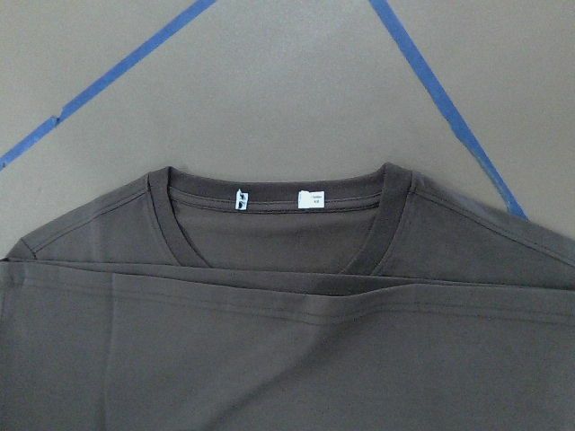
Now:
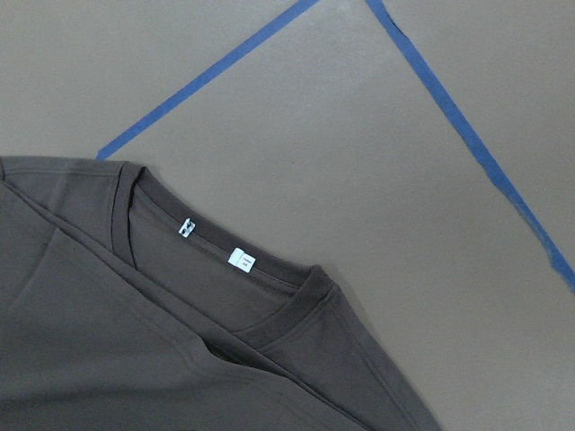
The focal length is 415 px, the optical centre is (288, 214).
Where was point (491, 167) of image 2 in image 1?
[456, 120]
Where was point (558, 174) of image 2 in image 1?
[520, 127]
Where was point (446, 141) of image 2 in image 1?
[413, 94]
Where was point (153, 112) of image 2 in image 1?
[117, 65]
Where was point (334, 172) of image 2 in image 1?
[302, 127]
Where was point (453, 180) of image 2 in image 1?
[418, 133]
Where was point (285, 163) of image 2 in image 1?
[252, 118]
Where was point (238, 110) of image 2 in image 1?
[205, 63]
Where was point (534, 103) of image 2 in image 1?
[499, 55]
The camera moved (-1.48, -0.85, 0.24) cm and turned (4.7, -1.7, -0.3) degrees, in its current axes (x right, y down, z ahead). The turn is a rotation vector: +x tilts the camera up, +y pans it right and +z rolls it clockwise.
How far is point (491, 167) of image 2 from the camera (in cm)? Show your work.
Same point in image 1: (456, 120)
Lens distortion: small
With the camera's turn undone = (456, 120) rotated by (-4.7, 1.7, 0.3) degrees = (468, 155)
Shift in x = 468 - 491 = -23 px
Pixels from centre = 468 - 288 = 180 px
Depth = (focal length × move right - pixels from centre × move ahead) / shift = (415 × (-1.48) - 180 × 0.24) / (-23) = (-614.2 - 43.2) / (-23) = -657.4 / (-23) = 28.6 cm
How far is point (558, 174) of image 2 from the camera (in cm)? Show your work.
Same point in image 1: (520, 127)
Lens distortion: small
With the camera's turn undone = (520, 127) rotated by (-4.7, 1.7, 0.3) degrees = (533, 162)
Shift in x = 533 - 558 = -25 px
Pixels from centre = 533 - 288 = 245 px
Depth = (focal length × move right - pixels from centre × move ahead) / shift = (415 × (-1.48) - 245 × 0.24) / (-25) = (-614.2 - 58.8) / (-25) = -673 / (-25) = 26.9 cm
